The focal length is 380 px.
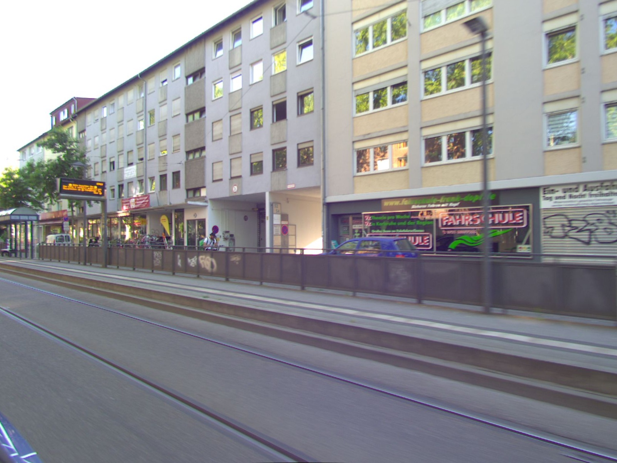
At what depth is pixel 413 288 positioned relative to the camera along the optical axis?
23.3 ft

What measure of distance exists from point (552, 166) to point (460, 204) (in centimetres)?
331

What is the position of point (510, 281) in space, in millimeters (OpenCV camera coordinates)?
(3152, 764, 6057)

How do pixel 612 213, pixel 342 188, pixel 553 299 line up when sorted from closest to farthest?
pixel 553 299
pixel 612 213
pixel 342 188

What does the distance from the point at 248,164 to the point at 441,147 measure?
40.1 feet

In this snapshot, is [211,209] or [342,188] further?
[211,209]

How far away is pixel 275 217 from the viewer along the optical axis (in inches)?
905

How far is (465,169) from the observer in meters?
15.3

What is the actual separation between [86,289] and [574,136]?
16.0 m

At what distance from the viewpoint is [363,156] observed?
61.8 ft

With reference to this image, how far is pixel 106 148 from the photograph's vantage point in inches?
1509

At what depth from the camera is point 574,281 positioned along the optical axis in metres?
5.51

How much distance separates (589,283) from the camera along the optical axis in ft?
17.7

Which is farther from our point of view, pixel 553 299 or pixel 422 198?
pixel 422 198

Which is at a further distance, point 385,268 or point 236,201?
point 236,201

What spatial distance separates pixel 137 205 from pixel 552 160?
1112 inches

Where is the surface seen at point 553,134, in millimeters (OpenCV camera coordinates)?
(8501, -3274, 13503)

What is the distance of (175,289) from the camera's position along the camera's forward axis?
8801 millimetres

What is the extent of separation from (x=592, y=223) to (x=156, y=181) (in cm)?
2907

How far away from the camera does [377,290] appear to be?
761cm

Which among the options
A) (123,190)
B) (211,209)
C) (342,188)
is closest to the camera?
(342,188)

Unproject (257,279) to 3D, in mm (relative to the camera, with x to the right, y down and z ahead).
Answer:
(-1303, 1186, 9834)

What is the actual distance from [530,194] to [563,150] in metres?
1.70
